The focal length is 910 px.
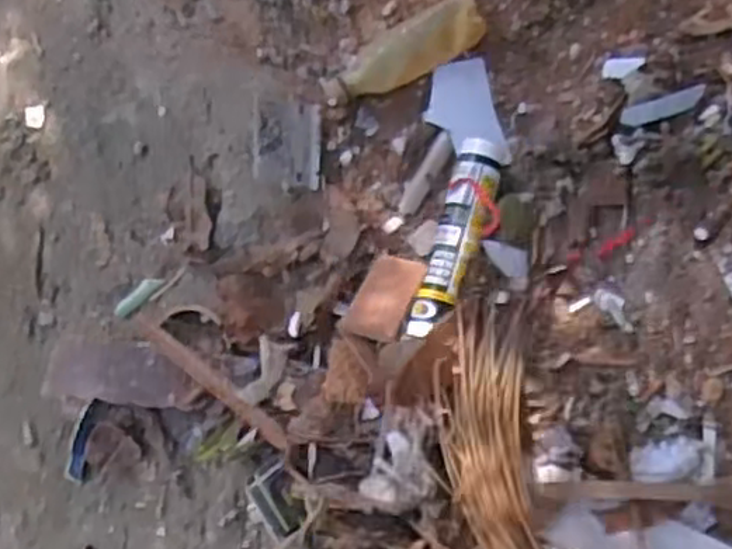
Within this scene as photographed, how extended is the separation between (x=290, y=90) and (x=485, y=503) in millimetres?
492

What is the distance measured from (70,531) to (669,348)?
668 millimetres

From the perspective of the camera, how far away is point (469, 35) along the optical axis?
3.151ft

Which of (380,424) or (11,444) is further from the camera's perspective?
(11,444)

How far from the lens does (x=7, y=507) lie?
101.7 cm

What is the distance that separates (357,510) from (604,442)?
24.8 cm

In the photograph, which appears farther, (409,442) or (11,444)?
(11,444)

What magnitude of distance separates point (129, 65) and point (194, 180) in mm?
144

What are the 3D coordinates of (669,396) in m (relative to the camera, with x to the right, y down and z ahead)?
(0.312, 0.126, 0.914)

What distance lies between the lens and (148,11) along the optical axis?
98.8 cm

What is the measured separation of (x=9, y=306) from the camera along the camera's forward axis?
1.028 metres

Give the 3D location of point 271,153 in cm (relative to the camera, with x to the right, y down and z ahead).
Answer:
(-9.9, -12.8, 97.6)

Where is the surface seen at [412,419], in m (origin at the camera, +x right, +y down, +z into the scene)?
(0.044, 0.135, 0.847)

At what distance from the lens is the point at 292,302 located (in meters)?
0.966

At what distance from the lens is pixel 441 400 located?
84.8 cm

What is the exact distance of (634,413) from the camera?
90.9 cm

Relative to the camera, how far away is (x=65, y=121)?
3.280ft

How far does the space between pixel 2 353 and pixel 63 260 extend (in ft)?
0.411

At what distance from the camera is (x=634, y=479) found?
34.49 inches

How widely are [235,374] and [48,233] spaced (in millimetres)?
270
